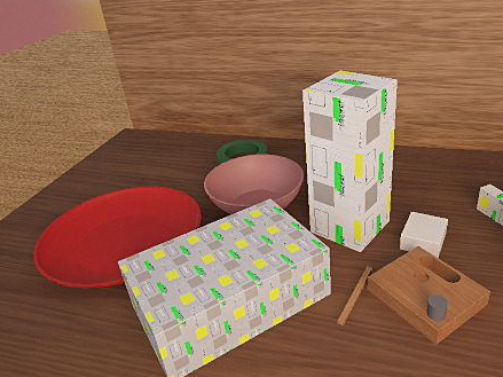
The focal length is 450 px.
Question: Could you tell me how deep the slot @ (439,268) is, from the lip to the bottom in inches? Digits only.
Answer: 0.9

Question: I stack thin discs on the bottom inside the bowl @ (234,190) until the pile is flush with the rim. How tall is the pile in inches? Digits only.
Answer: 2.2

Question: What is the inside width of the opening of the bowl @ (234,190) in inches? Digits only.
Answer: 6.8

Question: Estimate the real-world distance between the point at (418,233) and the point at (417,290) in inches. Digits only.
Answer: 4.7

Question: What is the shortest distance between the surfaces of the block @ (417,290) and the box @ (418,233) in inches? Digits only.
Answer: 0.4

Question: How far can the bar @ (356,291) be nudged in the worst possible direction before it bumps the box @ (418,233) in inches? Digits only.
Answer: 2.7

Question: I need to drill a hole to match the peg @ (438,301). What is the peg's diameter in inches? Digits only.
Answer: 0.9

